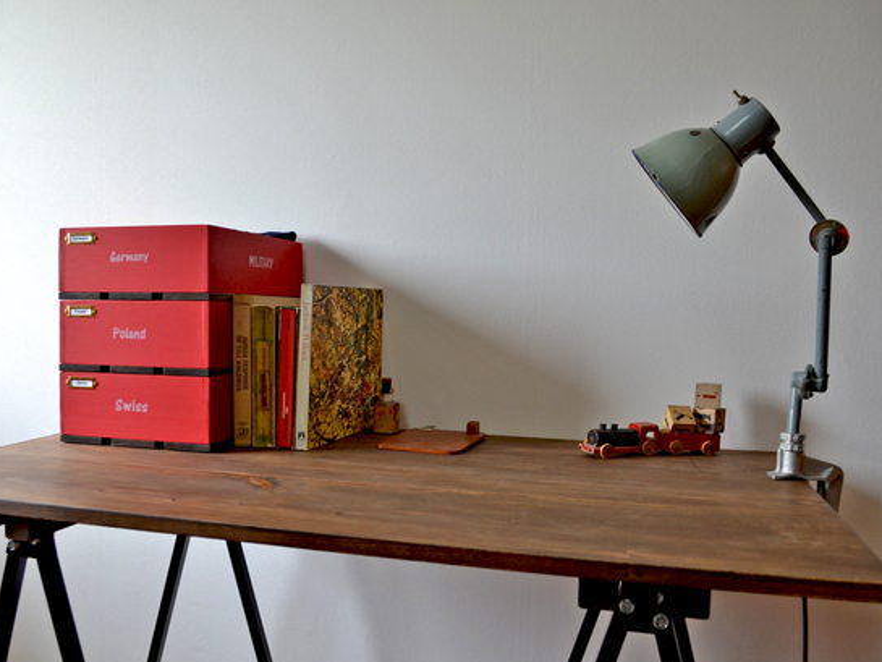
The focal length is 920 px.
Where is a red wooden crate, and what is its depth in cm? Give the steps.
Location: (178, 261)
Edges: (59, 258), (301, 264)
Apparent span = sqrt((301 - 59)^2 + (264 - 258)^2) = 242 px
True span ≈ 37.1 cm
Depth = focal length * true span / apparent span = 920 * 37.1 / 242 = 141.0 cm
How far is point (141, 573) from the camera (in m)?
1.743
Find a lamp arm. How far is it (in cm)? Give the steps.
Location: (818, 371)
Edges: (772, 148), (821, 494)
Apparent span = sqrt((821 - 772)^2 + (494 - 148)^2) = 349 px
True span ≈ 45.5 cm
Depth = focal length * true span / apparent span = 920 * 45.5 / 349 = 119.9 cm
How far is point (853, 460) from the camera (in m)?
1.361
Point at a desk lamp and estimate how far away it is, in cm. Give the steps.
Location: (704, 198)
Edges: (711, 130), (837, 505)
Apparent span = sqrt((837 - 711)^2 + (505 - 130)^2) = 396 px
True span ≈ 50.8 cm
Depth = focal length * true span / apparent span = 920 * 50.8 / 396 = 118.0 cm
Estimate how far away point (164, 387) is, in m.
1.382
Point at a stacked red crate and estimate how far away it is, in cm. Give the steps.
Location: (159, 329)
Edges: (84, 439), (227, 229)
Apparent span = sqrt((227 - 84)^2 + (439 - 229)^2) = 254 px
True span ≈ 38.6 cm
Depth = focal length * true span / apparent span = 920 * 38.6 / 254 = 139.8 cm
